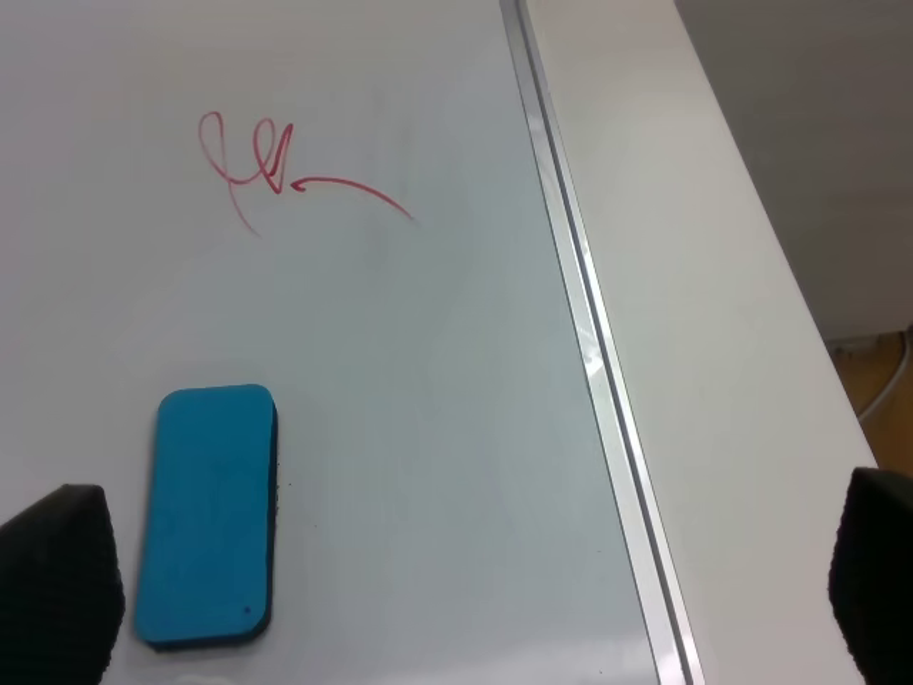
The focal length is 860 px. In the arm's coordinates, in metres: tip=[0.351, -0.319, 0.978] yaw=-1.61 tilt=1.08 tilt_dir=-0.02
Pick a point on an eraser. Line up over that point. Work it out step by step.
Eraser: at (206, 514)
Spot straight below the gripper: below the image
Gap right in the image ≈ -0.120 m
Gap up in the image ≈ 0.137 m
Image right, in the arm's axes = (cos(yaw), sin(yaw)) = (cos(-1.61), sin(-1.61)) = (-0.039, -0.999)
Image up, in the arm's axes = (-sin(yaw), cos(yaw)) = (0.999, -0.039)
Move = gap right × image right + gap up × image up = -0.120 × (-0.039, -0.999) + 0.137 × (0.999, -0.039) = (0.142, 0.115) m
Goal = tip + move = (0.351, -0.319) + (0.142, 0.115) = (0.493, -0.204) m
Distance to move = √(0.142² + 0.115²) = 0.183 m
Lined up before the move (within 0.02 m)? 0.183 ≥ 0.02, so no
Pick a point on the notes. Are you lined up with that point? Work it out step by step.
Notes: at (286, 174)
Spot straight below the gripper: below the image
Gap right in the image ≈ -0.111 m
Gap up in the image ≈ 0.366 m
Image right, in the arm's axes = (cos(yaw), sin(yaw)) = (cos(-1.61), sin(-1.61)) = (-0.039, -0.999)
Image up, in the arm's axes = (-sin(yaw), cos(yaw)) = (0.999, -0.039)
Move = gap right × image right + gap up × image up = -0.111 × (-0.039, -0.999) + 0.366 × (0.999, -0.039) = (0.370, 0.097) m
Goal = tip + move = (0.351, -0.319) + (0.370, 0.097) = (0.721, -0.222) m
Distance to move = √(0.370² + 0.097²) = 0.383 m
Lined up (within 0.02 m)? 0.383 ≥ 0.02, so no
